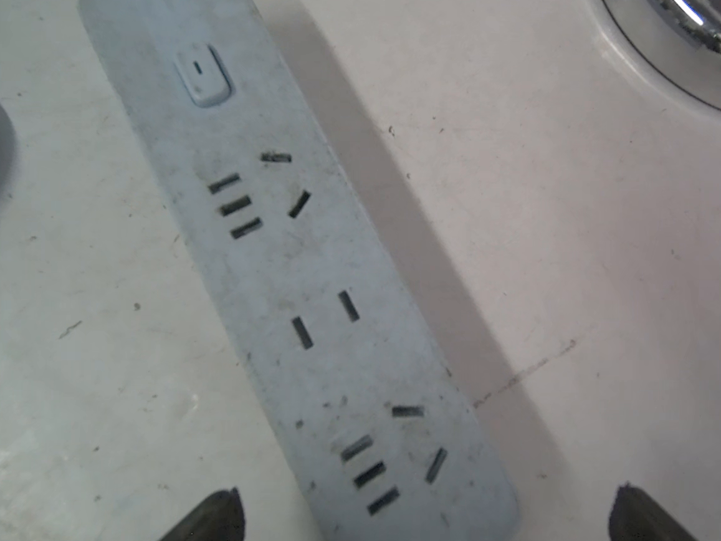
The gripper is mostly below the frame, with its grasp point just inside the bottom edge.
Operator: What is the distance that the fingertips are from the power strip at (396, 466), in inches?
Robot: 0.4 inches.
